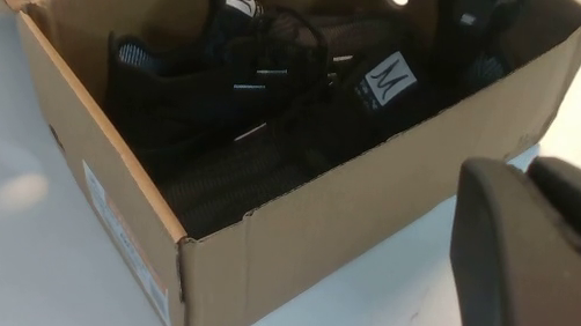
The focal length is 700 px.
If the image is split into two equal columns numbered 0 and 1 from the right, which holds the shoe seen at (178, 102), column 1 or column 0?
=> Column 1
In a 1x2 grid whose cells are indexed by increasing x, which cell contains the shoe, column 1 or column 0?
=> Column 0
